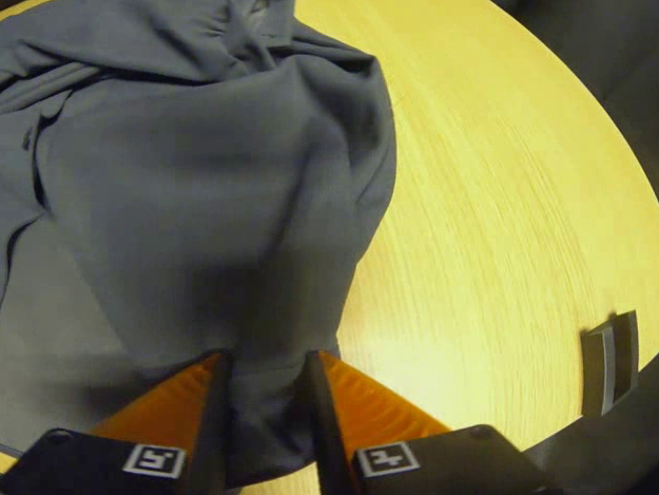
Input: Depth to pixel <99, 320>, please. Give it in centimetres. Answer in a sentence.
Output: In camera coordinates, pixel <99, 320> has a depth of 13.4cm.
Input: What depth does the camera see pixel <291, 114> at? Give it in centimetres. Answer in a sentence.
Output: Pixel <291, 114> appears at a camera distance of 17.9cm.
Input: From where the camera sits, does pixel <379, 93> lie nearer than pixel <268, 254>?
Output: Nope.
Input: Taking depth into account, what's the distance between pixel <223, 118> and pixel <11, 395>? Give it in centimetres. Answer in a sentence.
Output: Between pixel <223, 118> and pixel <11, 395>, the distance is 21.9cm.
Input: Judging from the image, how far is pixel <268, 254> from pixel <99, 320>? Give it in centimetres. Answer in a sentence.
Output: From pixel <268, 254> to pixel <99, 320> it is 9.3cm.
Input: For this image, is pixel <226, 310> less than 30cm away from the camera?
Output: Yep.
Input: i need the depth for pixel <11, 395>
Give it in centimetres. Answer in a sentence.
Output: The estimated depth of pixel <11, 395> from the camera is 10.5cm.
Input: At what distance from the camera does pixel <223, 118> appear? Give it in centimetres. Answer in a sentence.
Output: The depth of pixel <223, 118> is 16.2cm.
